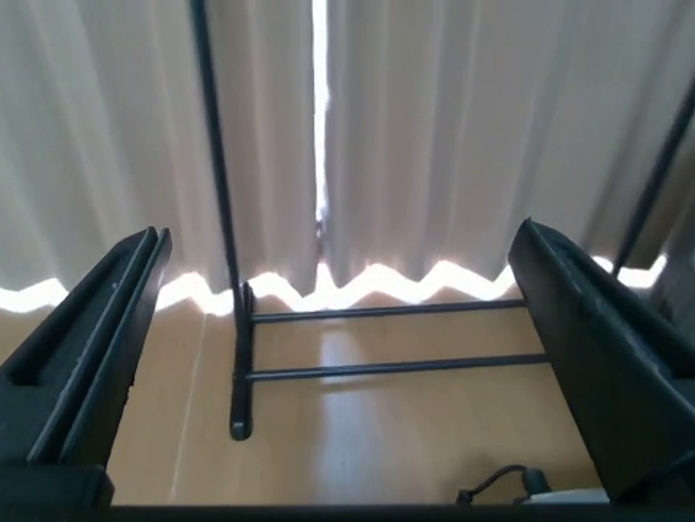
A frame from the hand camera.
**Question:** How far back from pixel (188, 63) is pixel (36, 228) along the optical axis, in cm? A rough figure will do. Spell it out.
**Answer:** nineteen centimetres

**Question:** From where this photo was taken, how far away is pixel (47, 402), in cm? A rough figure will do. Spell it out.
**Answer:** twelve centimetres

**Question:** How far is pixel (471, 338) from me, looking through this camera, in cm? A rough figure will do. Spell it out.
**Answer:** one hundred seven centimetres

**Question:** Could you tell me how far apart pixel (47, 402) and pixel (471, 338) really are, in cm? A rough figure will do. Spell it out.
**Answer:** one hundred three centimetres

**Question:** Is pixel (228, 453) nearer the camera than pixel (336, 293), or is it the reverse?
**Answer:** pixel (228, 453)

**Question:** Find the depth of pixel (186, 155). [cm] A rough figure will do. Spell it out.
**Answer:** ninety-five centimetres

